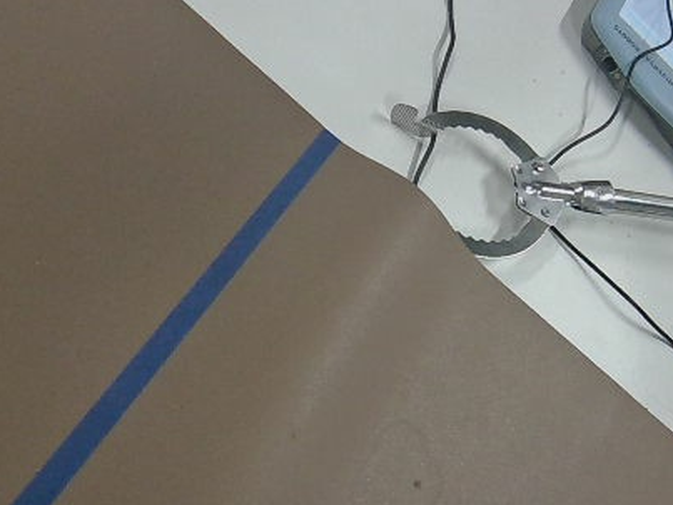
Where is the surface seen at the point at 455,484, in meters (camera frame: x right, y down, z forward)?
(0.052, 0.101, 0.336)

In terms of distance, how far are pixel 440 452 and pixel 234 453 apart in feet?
0.308

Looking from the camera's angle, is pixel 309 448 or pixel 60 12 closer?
pixel 309 448

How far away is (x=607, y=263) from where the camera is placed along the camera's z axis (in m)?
0.594

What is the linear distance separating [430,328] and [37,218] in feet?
0.569

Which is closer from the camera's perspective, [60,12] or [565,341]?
[60,12]

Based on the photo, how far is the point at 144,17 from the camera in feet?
1.162

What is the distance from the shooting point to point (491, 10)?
0.646 metres

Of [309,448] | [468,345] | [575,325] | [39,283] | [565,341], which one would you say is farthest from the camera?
[575,325]

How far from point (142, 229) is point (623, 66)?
499mm

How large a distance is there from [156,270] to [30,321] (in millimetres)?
50

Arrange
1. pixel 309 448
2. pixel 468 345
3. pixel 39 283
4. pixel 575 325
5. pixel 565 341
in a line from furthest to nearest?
pixel 575 325, pixel 565 341, pixel 468 345, pixel 309 448, pixel 39 283

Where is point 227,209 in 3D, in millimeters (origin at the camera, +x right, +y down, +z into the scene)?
(-46, -18, 337)

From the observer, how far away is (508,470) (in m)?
0.351

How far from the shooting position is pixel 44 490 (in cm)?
26.6

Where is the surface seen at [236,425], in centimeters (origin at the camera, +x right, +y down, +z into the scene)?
(-3.9, 6.7, 30.3)

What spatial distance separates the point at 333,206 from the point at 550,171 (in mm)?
262

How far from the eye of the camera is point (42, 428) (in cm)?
27.3

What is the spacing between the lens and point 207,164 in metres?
0.341

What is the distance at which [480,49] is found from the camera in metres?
0.622

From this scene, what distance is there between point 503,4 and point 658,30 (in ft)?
0.515

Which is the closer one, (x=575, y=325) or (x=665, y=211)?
(x=575, y=325)

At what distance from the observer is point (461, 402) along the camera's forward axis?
353mm
